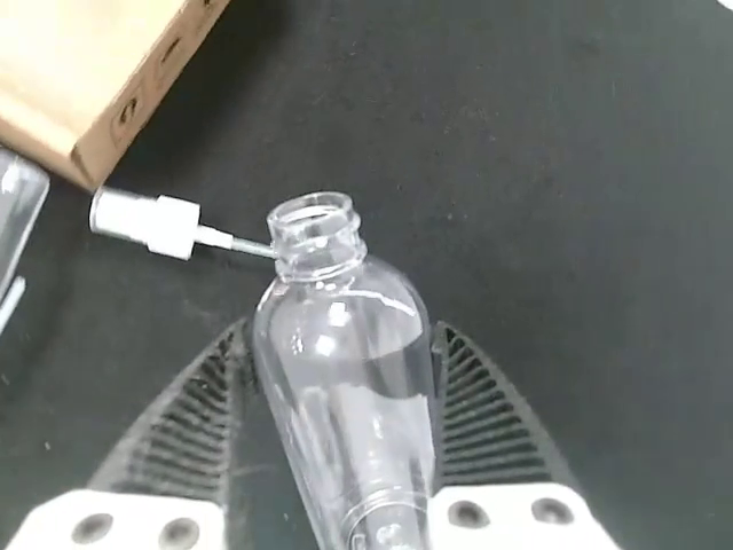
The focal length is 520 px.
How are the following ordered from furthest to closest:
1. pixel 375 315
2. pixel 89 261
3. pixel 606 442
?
pixel 606 442 > pixel 89 261 > pixel 375 315

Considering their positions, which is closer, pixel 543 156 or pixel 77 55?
pixel 77 55

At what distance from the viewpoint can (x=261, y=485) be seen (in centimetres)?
22.7

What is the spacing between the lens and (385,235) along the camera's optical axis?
0.885ft

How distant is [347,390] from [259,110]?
0.596 ft

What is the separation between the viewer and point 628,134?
1.069ft

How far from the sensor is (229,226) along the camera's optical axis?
248 millimetres

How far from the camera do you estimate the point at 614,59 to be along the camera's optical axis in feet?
1.095

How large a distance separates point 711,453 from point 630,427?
0.193 feet

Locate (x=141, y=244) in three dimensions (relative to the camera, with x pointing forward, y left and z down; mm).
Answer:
(235, 98, -12)

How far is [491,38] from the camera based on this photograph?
0.310m

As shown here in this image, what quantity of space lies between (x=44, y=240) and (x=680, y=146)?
366 millimetres

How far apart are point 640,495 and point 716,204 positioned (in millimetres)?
189

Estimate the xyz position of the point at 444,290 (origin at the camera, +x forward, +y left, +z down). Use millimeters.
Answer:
(274, -45, 10)

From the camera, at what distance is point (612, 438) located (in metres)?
0.287

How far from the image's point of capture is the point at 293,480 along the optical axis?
0.229 meters

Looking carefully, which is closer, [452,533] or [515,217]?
[452,533]
